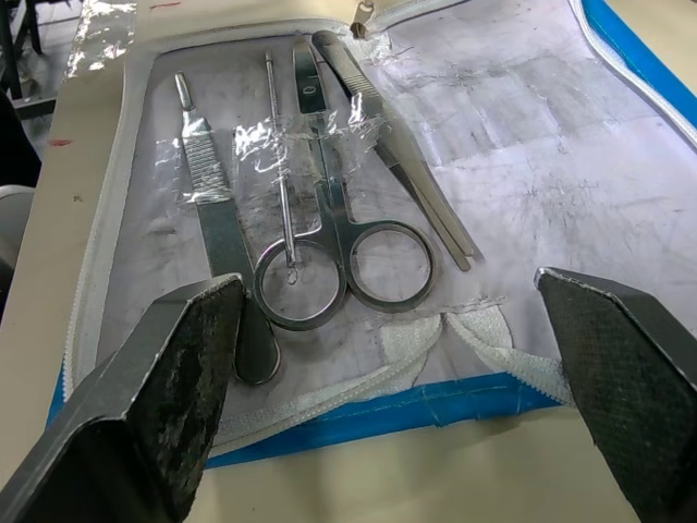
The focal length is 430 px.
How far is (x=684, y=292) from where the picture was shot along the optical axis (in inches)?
3.80

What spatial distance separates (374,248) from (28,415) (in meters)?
0.089

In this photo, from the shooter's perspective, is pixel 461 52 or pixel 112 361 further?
pixel 461 52

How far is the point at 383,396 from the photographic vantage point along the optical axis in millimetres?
92

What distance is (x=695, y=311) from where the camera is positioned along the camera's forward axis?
9.3cm

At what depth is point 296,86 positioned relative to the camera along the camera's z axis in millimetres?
153

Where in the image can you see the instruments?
(334, 205)

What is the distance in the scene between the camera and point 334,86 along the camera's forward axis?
0.155 metres

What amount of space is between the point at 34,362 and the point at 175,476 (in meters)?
0.065

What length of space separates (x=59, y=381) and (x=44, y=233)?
0.054 metres

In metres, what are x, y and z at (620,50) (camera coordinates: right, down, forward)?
(0.100, -0.076, 0.154)

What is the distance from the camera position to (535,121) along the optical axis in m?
0.135

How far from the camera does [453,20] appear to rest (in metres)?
0.177

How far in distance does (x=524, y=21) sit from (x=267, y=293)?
15.3 cm

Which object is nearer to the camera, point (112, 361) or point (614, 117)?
point (112, 361)

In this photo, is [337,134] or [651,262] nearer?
[651,262]

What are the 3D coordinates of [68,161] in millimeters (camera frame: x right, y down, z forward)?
(-99, -34, 149)

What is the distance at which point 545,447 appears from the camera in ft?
0.274
